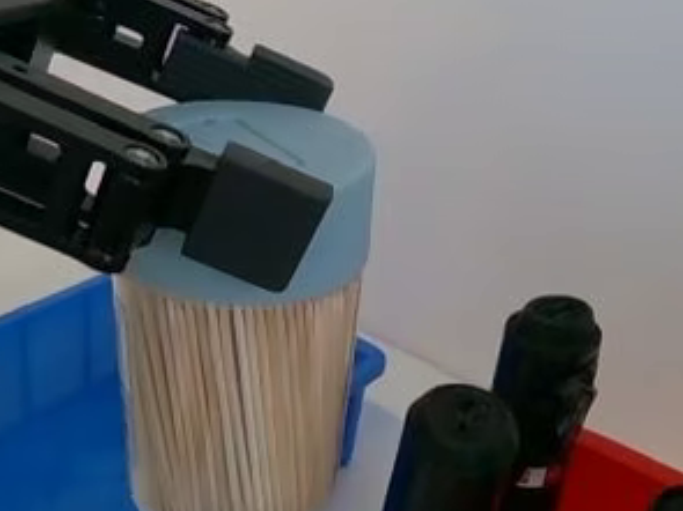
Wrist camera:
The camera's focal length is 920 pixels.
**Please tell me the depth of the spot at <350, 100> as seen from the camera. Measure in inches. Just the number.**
23.9

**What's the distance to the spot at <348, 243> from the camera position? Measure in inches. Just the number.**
6.3

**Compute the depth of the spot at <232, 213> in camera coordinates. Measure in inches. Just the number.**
5.4

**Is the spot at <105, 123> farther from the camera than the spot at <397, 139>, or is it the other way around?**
spot at <397, 139>

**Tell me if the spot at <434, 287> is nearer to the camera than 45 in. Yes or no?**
Yes.

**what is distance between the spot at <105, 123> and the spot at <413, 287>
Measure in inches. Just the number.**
19.9

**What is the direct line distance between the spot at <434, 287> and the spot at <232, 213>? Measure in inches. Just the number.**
19.1

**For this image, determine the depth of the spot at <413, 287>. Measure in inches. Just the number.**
24.6

